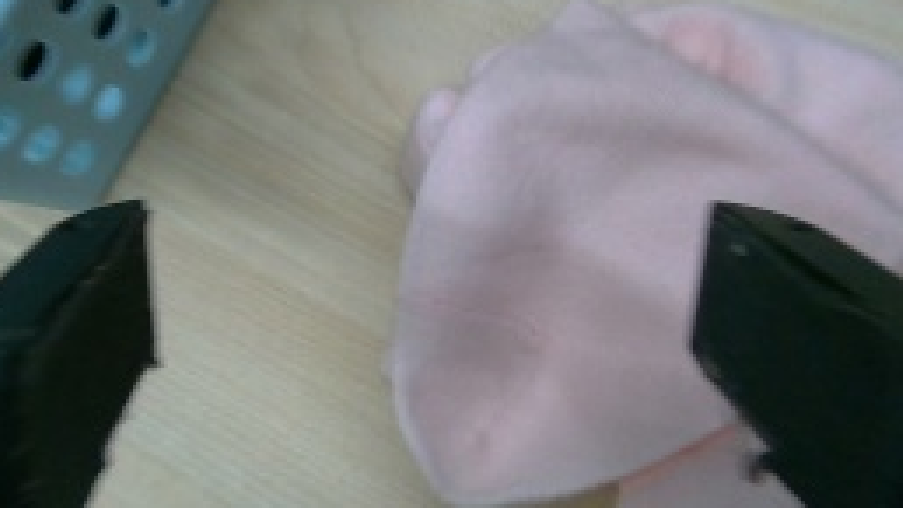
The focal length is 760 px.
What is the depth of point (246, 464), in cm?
17.9
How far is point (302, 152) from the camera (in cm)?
18.9
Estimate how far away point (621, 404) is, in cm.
15.6
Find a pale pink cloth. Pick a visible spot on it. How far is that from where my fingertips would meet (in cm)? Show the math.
Where the fingertips would meet: at (415, 243), depth ≈ 11.2 cm
Pale pink cloth: at (652, 110), depth ≈ 15.0 cm
Forward = object depth − fingertip depth = 15.0 − 11.2 = 3.8 cm
Right of the fingertips ≈ 5.0 cm
Down from the fingertips ≈ -2.4 cm
Straight-line distance = √(forward² + right² + down²) = √(3.8² + 5.0² + (-2.4)²) = 6.7 cm
